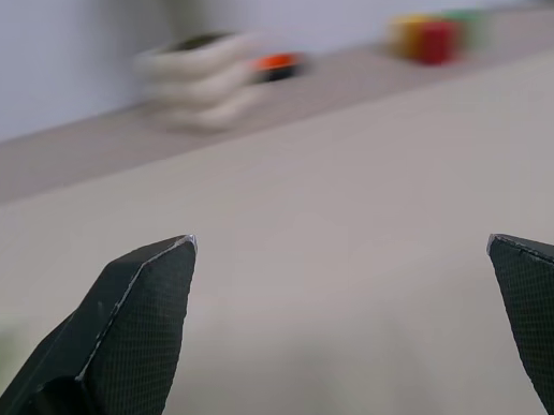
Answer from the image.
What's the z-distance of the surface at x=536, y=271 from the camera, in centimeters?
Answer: 7.9 cm
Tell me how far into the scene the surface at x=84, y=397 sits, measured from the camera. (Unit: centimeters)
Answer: 5.8 cm
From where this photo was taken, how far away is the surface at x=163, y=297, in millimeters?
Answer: 83 mm
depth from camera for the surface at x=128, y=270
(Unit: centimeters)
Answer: 7.5 cm
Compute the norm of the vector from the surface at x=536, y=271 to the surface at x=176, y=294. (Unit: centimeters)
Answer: 7.3 cm
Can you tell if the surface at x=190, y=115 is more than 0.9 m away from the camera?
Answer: no
